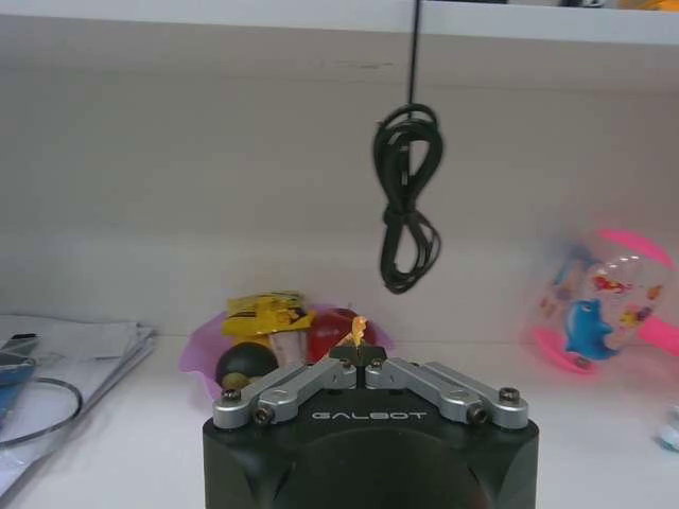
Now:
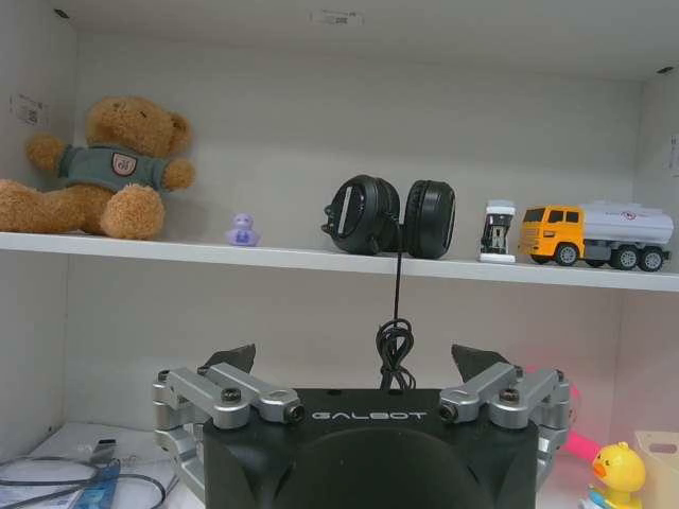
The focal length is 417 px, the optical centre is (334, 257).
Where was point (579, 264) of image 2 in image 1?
out of view
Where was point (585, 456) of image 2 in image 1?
[668, 350]
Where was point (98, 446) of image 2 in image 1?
[9, 342]
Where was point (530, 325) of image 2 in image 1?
[606, 173]
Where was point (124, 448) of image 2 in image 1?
[45, 343]
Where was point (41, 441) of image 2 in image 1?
out of view
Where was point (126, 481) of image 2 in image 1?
[37, 387]
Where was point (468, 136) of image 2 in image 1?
out of view
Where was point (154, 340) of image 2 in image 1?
[77, 206]
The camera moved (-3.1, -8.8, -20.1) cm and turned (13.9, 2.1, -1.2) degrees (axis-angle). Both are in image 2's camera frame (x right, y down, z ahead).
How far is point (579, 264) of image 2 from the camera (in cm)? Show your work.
In image 1: out of view, so can't triangulate
Depth ≈ 61.8 cm
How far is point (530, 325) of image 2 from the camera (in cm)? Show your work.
In image 1: (606, 173)
Lens distortion: small
Corrected for the turn = (606, 173) rotated by (-13.9, -2.1, 1.2) degrees = (581, 281)
Shift in x = 581 - 530 = 51 px
Pixels from centre = 581 - 334 = 247 px
Depth = (focal length × move right - pixels from centre × move ahead) / shift = (417 × (-3.1) - 247 × (-20.1)) / 51 = (-1292.7 - (-4964.7)) / 51 = 3672 / 51 = 72.0 cm
